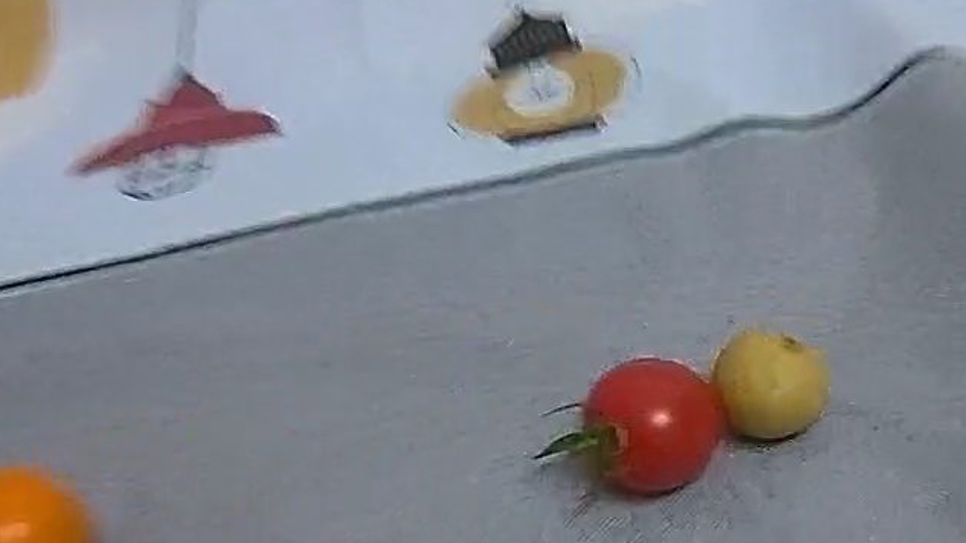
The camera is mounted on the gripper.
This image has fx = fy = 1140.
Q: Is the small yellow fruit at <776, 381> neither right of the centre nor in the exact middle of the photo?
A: No.
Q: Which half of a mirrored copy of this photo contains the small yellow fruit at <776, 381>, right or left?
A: Left.
